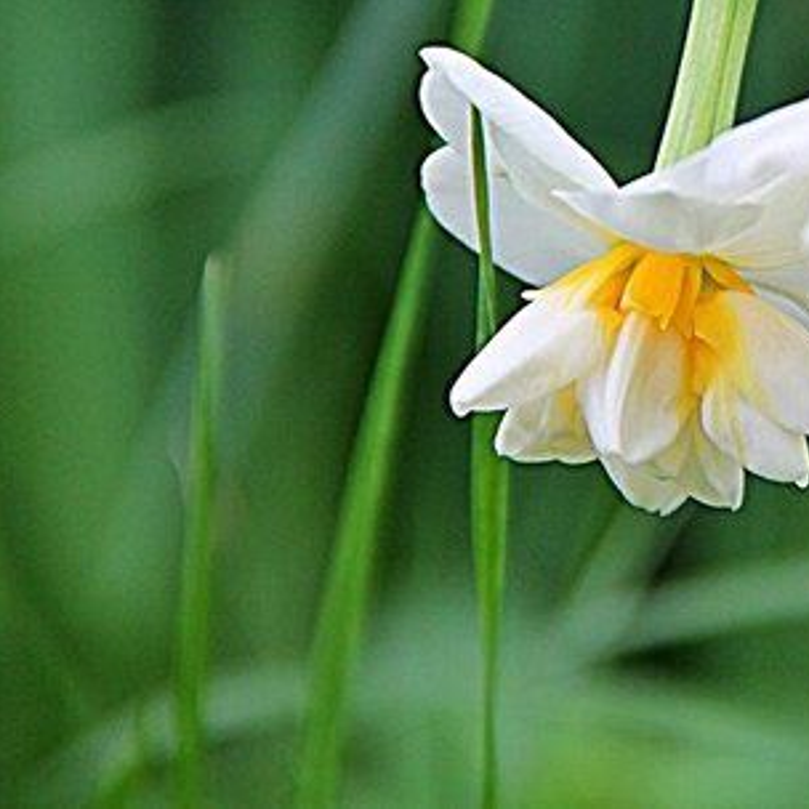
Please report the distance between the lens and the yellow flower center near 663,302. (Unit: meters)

Depth: 0.246 m.

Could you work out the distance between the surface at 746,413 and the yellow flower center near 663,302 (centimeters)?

~0.9 cm

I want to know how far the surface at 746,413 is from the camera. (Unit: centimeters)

24.6 cm from the camera.

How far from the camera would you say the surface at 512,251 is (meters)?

The surface at 512,251 sits about 0.256 m away.

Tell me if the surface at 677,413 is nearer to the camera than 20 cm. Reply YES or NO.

NO

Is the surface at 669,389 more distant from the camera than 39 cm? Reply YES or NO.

NO

